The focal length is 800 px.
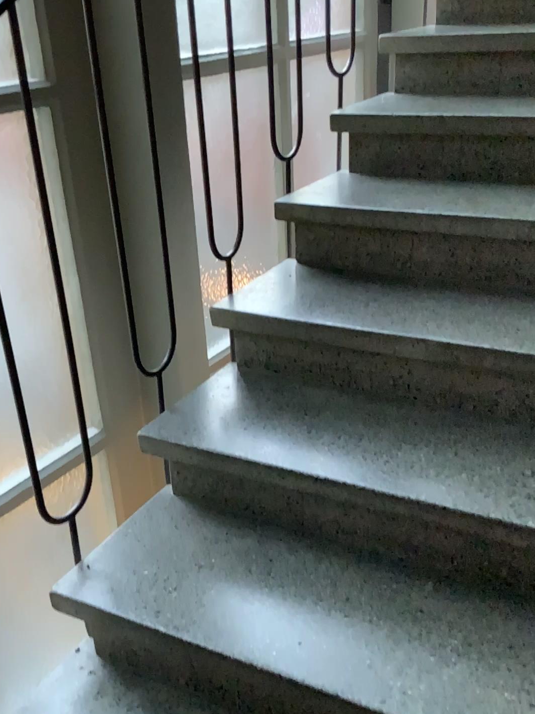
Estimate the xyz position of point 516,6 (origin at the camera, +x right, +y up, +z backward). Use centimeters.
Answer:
(75, 105, -246)

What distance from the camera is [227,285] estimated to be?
77.8 inches

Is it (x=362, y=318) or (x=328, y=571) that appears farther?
(x=362, y=318)

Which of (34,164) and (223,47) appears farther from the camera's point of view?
(223,47)

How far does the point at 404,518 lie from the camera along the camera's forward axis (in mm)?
1368

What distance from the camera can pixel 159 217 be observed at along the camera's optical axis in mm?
1637

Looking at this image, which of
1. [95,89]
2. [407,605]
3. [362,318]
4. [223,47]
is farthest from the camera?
[223,47]

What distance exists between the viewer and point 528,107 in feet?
6.71

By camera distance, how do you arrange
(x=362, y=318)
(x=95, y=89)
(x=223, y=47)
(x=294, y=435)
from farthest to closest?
(x=223, y=47), (x=95, y=89), (x=362, y=318), (x=294, y=435)

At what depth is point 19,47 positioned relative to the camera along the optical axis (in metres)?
1.20

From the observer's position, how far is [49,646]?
6.68ft

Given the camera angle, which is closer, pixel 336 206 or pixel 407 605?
pixel 407 605

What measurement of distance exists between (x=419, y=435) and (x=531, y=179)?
781mm

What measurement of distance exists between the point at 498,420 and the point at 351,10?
141 cm

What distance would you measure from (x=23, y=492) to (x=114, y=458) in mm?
421

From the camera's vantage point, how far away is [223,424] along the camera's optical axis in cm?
162

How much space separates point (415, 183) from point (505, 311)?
54 cm

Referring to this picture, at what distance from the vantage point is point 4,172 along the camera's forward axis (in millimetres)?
1750

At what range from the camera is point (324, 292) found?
1843mm

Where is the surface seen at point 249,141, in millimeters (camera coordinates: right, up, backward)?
(-56, 672, -2529)

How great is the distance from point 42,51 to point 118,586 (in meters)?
1.19

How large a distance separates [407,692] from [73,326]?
1208 millimetres

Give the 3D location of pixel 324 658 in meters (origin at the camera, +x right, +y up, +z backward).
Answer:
(0.09, -0.47, -1.23)
